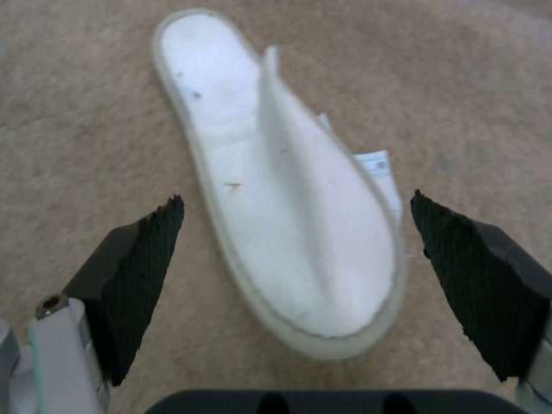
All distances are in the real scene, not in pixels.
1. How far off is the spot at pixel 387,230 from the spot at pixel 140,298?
0.178 meters.
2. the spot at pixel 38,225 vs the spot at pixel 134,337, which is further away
The spot at pixel 38,225.
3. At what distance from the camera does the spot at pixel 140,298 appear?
0.088 meters.
